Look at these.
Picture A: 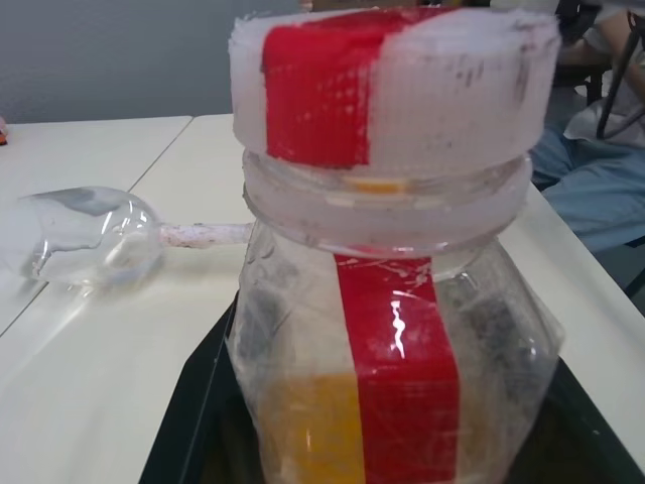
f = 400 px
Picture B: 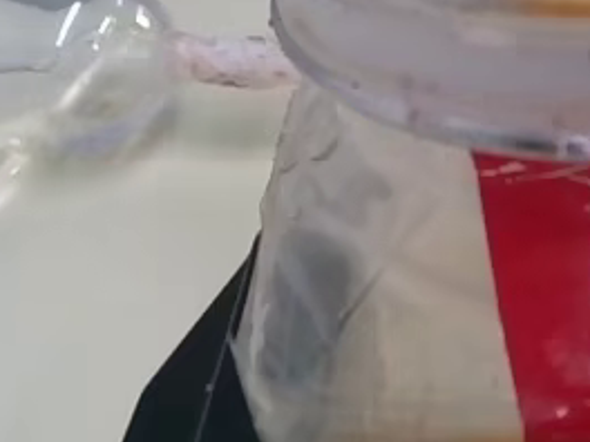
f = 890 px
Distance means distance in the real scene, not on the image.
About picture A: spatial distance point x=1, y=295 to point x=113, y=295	8.5 centimeters
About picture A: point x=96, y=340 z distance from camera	24.4 centimeters
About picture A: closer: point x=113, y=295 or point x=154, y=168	point x=113, y=295
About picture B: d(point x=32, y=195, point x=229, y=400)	25.3 centimeters
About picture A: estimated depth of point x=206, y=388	6.1 centimeters
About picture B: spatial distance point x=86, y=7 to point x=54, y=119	3.7 centimeters
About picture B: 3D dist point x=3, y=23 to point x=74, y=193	5.9 centimeters
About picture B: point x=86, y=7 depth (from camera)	28.7 centimeters
